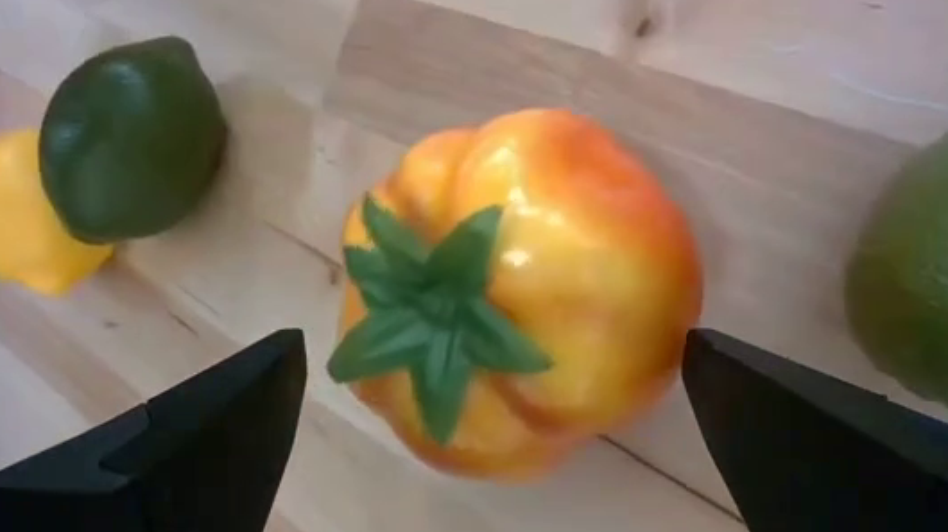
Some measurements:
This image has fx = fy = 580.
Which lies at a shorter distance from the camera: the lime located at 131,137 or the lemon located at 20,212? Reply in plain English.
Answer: It looks like the lime is nearer.
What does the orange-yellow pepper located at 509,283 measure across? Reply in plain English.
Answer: About 0.074 metres.
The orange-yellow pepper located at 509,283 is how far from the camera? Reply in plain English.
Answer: Roughly 0.103 metres from the viewpoint.
